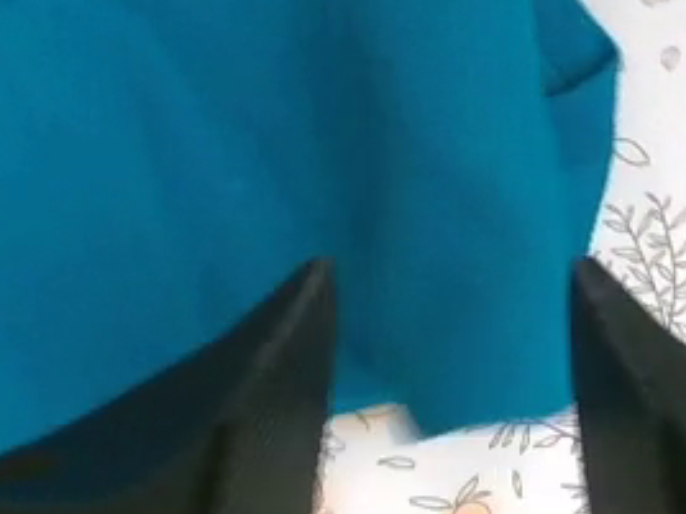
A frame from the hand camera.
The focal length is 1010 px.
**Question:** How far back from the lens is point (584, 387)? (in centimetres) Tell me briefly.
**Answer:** Estimated at 12.9 cm.

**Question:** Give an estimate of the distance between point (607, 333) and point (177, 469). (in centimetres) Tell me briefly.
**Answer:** Just about 5.3 cm.

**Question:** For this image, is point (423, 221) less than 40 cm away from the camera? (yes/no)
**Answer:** Yes

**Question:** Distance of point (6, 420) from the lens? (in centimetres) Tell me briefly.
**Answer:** 21.9 cm or so.

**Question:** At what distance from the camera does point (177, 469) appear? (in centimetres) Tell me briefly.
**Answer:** 7.7 cm.

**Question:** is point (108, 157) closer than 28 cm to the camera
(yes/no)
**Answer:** Yes

